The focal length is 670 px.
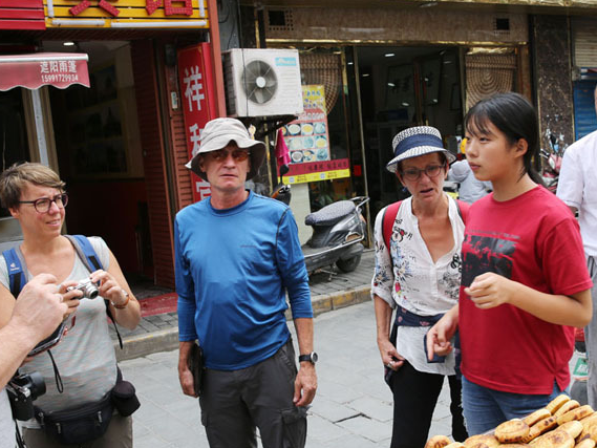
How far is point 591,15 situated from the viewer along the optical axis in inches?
491

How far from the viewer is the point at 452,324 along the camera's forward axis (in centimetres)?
262

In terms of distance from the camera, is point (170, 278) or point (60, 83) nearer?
point (60, 83)

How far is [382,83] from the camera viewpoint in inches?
485

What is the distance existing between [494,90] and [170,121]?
6.16 m

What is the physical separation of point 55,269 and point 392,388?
1575 millimetres

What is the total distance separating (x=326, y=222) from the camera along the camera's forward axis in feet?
28.3

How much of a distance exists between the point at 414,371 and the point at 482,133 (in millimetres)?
1134

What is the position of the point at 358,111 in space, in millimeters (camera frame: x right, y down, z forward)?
(948, -1761, 10517)

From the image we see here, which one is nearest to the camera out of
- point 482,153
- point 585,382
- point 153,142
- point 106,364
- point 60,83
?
point 482,153

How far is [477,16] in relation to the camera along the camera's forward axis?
36.4 ft

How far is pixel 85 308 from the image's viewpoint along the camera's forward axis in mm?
2737

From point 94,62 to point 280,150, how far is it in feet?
10.3

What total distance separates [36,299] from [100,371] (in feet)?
3.70

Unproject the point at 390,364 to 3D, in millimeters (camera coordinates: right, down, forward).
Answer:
(414, 630, 2938)

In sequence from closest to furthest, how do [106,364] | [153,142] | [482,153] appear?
[482,153]
[106,364]
[153,142]

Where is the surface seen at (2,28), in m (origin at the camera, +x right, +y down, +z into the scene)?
(-2.88, -1.90, 6.73)

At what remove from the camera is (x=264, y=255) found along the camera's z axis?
2.88 metres

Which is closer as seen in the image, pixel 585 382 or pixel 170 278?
pixel 585 382

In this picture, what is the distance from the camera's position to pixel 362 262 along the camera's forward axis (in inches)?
390

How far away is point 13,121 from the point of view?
27.6 feet

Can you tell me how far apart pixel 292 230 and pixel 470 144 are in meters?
0.94

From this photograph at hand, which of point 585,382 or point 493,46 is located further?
point 493,46
